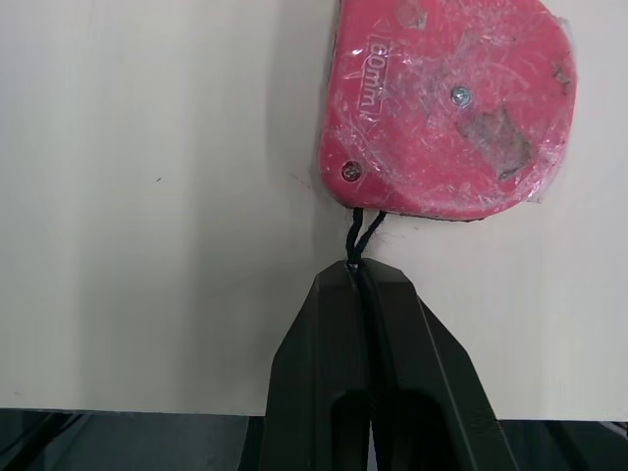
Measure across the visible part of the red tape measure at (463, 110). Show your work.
Actual size ≈ 5.7 cm
Edges: (326, 110), (573, 110)
Size in pixels = 573 - 326 = 247 px
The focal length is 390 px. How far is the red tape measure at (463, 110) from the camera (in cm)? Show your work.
Distance from the camera = focal length · actual size / size in pixels = 390 · 5.7 / 247 = 9.0 cm
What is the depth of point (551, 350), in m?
0.11
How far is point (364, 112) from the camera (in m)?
0.08
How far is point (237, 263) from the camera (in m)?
0.10
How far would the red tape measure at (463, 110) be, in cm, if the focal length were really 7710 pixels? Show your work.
Distance from the camera = focal length · actual size / size in pixels = 7710 · 5.7 / 247 = 177.9 cm
